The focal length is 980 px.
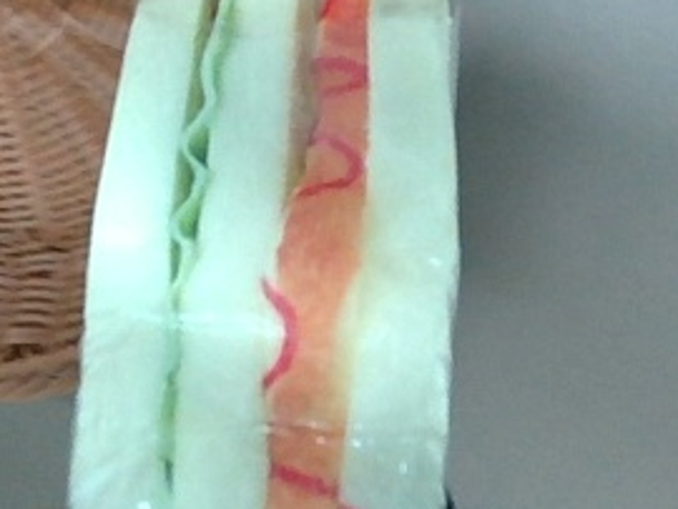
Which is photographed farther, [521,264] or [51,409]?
[51,409]

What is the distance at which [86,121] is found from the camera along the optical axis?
13.50 inches

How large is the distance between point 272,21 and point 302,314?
0.05 metres

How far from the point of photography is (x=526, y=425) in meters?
0.38

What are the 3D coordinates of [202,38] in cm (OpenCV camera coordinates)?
(-2.1, -3.3, 14.6)

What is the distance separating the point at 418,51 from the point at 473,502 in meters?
0.29

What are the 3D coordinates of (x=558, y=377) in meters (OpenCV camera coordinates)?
(0.082, 0.045, 0.371)

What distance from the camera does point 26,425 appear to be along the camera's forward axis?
1.354 feet

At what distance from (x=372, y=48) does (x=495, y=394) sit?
0.840 ft

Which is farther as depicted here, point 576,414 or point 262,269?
point 576,414

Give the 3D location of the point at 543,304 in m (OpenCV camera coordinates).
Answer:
(0.075, 0.018, 0.360)

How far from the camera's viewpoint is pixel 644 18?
31.5 cm

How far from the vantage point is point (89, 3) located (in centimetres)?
32.7

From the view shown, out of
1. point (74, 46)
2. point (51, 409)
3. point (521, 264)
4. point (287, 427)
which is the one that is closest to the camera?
point (287, 427)

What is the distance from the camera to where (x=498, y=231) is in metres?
0.35

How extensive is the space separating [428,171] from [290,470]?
1.66 inches

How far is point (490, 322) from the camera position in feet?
1.20

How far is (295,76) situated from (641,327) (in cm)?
25.2

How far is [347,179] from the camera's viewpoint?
130 millimetres

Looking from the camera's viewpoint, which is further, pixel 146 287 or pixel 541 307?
pixel 541 307

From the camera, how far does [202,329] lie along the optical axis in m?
0.12

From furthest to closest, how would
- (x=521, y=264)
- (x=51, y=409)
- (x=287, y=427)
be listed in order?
(x=51, y=409)
(x=521, y=264)
(x=287, y=427)

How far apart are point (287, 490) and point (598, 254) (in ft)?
0.82
